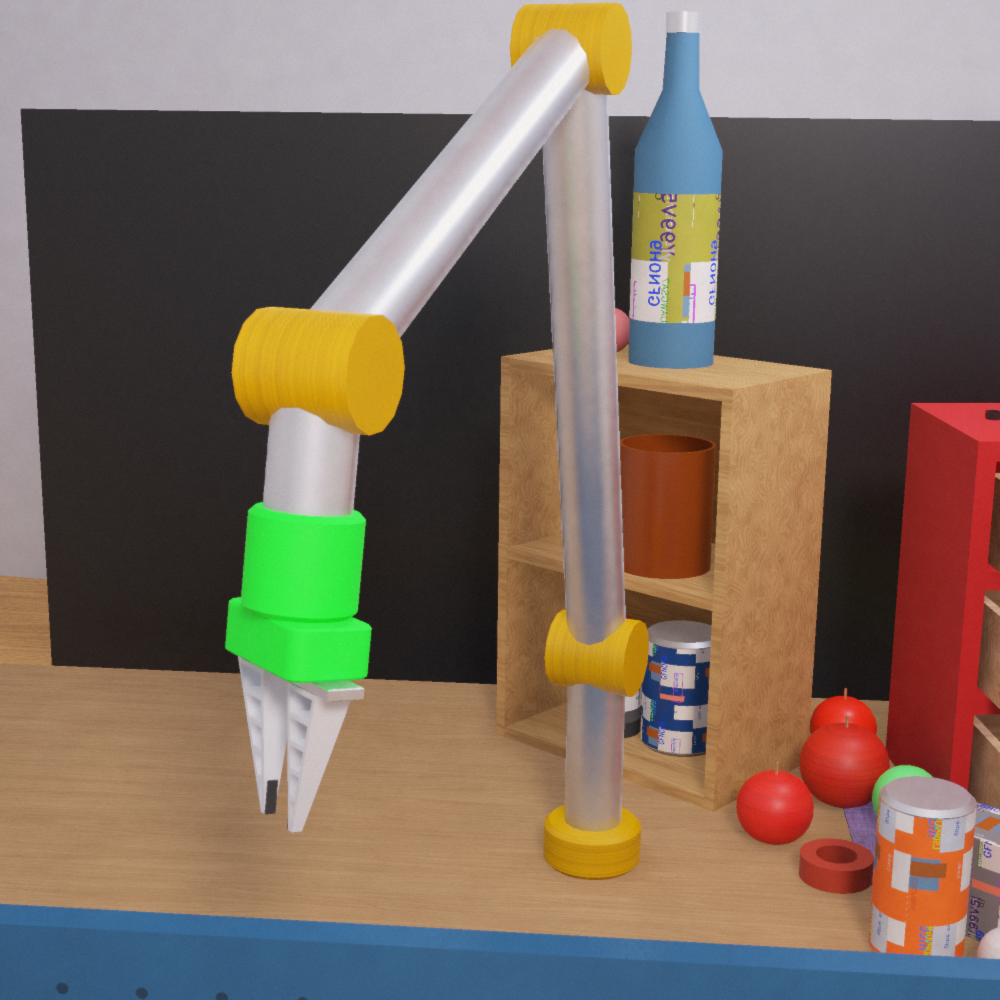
Depth estimate for the mug at <667, 505>, please. Report lengths in feet. Leave out the unit. 4.5
What is the distance between the camera and the can at <922, 867> (feet)? Leave out the unit. 3.5
Depth reading at pixel <666, 695> (feet)? Leave out the unit. 4.7
Q: distance between the mug at <667, 505> and the can at <922, 867> (feet)? Leave out the unit. 1.3
I want to know how far pixel <153, 320> is from the camera. Report lengths in feet. Leave out the unit. 5.8
